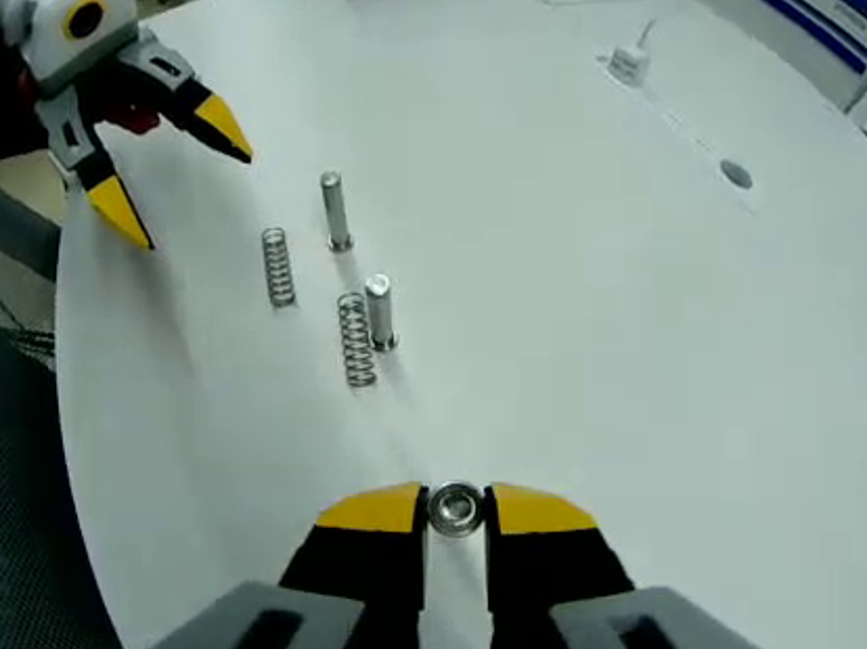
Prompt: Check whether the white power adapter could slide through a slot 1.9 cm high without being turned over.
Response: No

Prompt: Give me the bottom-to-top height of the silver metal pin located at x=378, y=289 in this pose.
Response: Its top is 5.8 cm up.

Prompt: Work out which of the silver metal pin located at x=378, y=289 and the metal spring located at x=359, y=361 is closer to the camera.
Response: The silver metal pin is closer.

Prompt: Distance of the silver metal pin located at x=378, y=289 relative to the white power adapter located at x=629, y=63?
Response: It comes to 39.0 cm.

